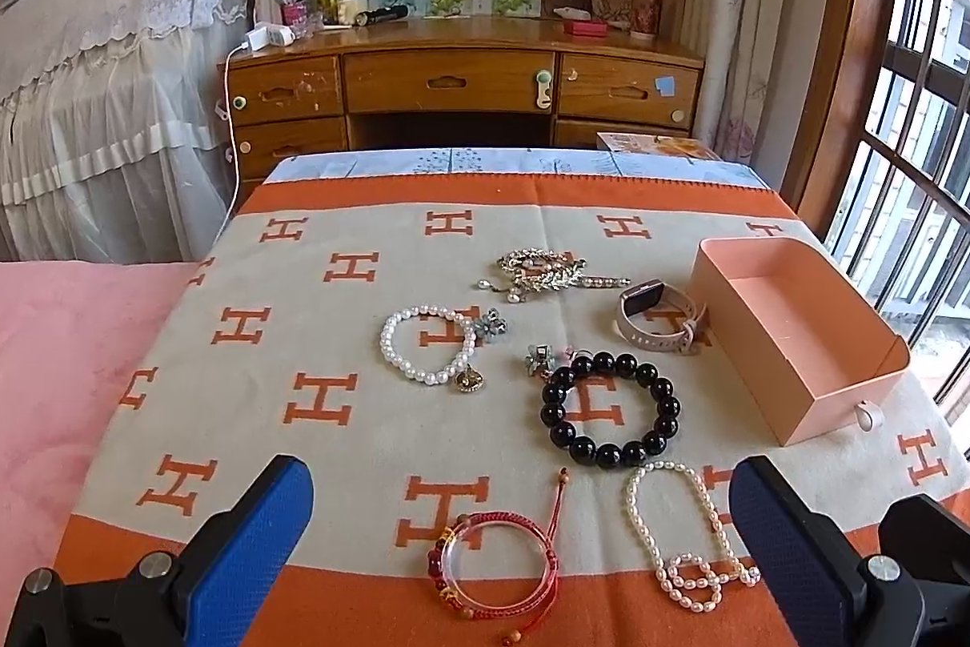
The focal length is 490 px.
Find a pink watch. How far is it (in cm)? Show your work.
Pixel: (655, 292)
Opposite edges: (620, 297), (694, 339)
Size in pixels = sqrt((694 - 620)**2 + (339 - 297)**2) = 85 px
True size ~ 6.4 cm
Distance = focal length * true size / size in pixels = 490 * 6.4 / 85 = 36.9 cm
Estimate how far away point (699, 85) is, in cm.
100.6
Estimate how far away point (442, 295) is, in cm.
39.1
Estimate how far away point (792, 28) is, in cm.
80.2
